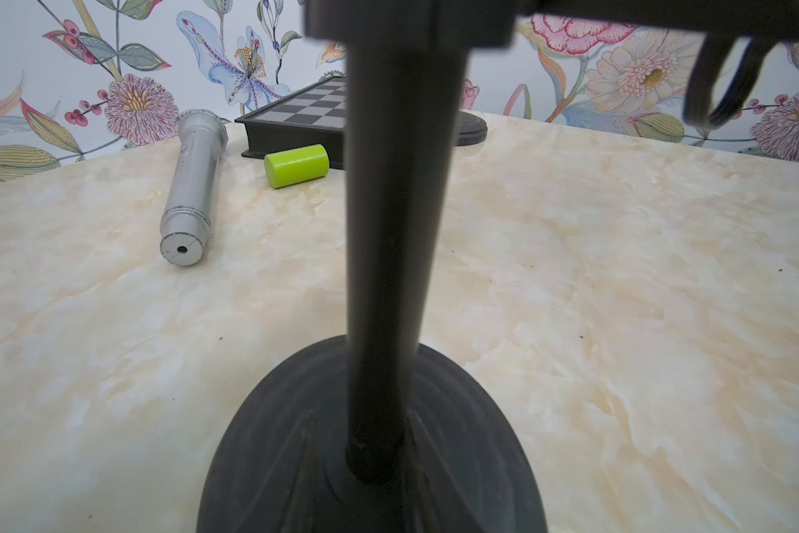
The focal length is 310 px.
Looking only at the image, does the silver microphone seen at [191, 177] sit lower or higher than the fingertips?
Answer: Higher
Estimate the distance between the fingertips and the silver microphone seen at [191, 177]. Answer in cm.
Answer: Roughly 23.5 cm
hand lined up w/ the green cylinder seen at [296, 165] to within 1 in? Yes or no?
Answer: No
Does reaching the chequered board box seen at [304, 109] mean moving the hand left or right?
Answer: Left
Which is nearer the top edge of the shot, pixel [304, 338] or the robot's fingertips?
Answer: Pixel [304, 338]
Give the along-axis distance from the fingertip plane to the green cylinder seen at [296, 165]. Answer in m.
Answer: Roughly 0.243 m
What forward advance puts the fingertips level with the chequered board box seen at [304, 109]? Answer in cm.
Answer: Roughly 36.6 cm
